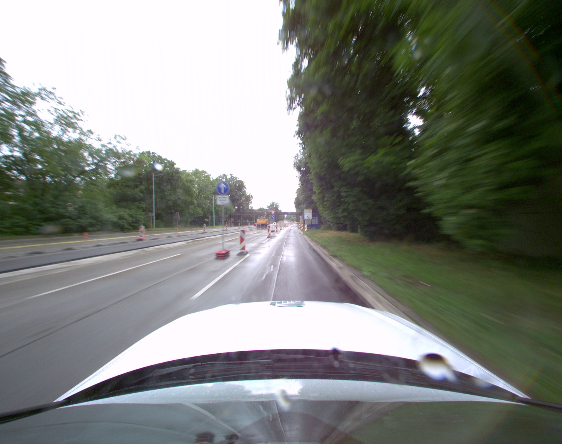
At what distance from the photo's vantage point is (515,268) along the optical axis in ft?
18.4

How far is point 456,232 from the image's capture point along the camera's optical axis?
4.32 m

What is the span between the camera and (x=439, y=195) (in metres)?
4.42

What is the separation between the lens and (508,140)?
3.66 metres

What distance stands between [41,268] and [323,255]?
10724 mm

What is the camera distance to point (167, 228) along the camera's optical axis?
41224 millimetres

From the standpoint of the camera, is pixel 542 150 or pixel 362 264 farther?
pixel 362 264

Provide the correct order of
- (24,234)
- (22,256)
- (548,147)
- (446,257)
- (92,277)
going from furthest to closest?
(24,234), (22,256), (446,257), (92,277), (548,147)

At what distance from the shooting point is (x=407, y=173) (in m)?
7.69

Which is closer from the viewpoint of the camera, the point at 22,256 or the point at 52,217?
the point at 22,256

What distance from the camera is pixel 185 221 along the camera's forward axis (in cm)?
5315

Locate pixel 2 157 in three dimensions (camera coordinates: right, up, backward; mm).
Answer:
(-33485, 7631, -25983)

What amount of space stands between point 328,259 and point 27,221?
2950 cm

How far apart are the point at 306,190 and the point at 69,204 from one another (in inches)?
1411

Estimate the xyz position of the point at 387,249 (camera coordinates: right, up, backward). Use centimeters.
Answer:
(400, -101, -785)

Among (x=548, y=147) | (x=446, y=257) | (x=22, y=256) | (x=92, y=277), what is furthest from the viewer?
(x=22, y=256)

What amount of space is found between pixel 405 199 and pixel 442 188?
4.62 metres

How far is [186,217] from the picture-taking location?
2042 inches

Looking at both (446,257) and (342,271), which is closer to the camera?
(342,271)

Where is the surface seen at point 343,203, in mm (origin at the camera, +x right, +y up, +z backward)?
(3228, 917, -10782)

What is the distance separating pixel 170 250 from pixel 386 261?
433 inches

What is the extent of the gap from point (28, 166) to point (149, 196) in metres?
17.9

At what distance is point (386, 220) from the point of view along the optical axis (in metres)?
9.81
